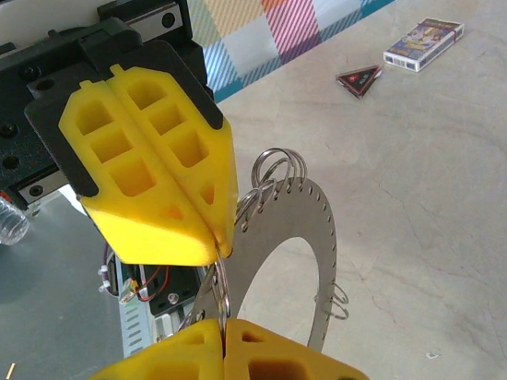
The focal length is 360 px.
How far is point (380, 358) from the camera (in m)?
0.32
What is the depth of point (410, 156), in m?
0.43
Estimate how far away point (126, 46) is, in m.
0.12
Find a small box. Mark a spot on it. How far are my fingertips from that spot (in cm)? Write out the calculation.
Where the fingertips would meet: pixel (223, 341), depth ≈ 9.3 cm
Small box: pixel (423, 42), depth ≈ 50.6 cm
Ahead = object depth - fingertip depth = 50.6 - 9.3 = 41.3 cm
Right of the fingertips ≈ 28.9 cm
Down from the fingertips ≈ -26.4 cm
Total distance = sqrt(ahead^2 + right^2 + down^2) = sqrt(41.3^2 + 28.9^2 + (-26.4)^2) = 56.9 cm
